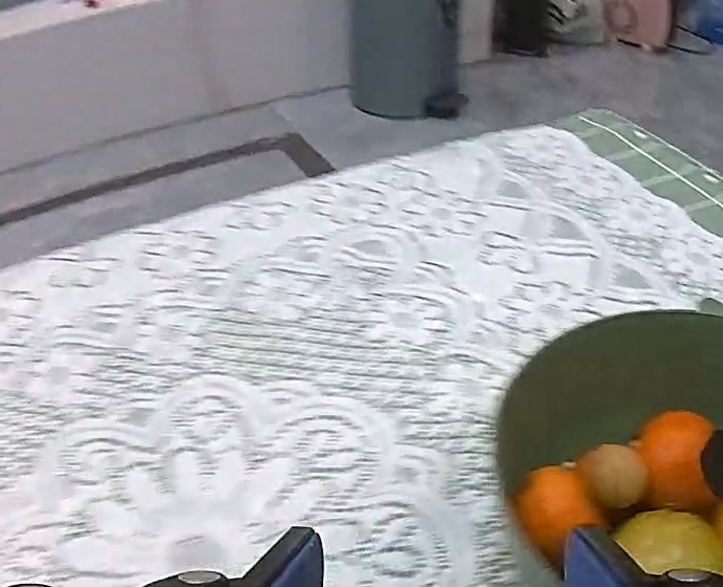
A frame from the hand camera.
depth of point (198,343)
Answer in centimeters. 48.7
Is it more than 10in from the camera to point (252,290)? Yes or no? yes
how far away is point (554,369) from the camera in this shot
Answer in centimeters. 34.9
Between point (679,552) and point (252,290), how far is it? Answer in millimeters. 339
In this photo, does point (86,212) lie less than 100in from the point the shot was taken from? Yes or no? yes
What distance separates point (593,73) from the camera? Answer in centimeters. 200.0
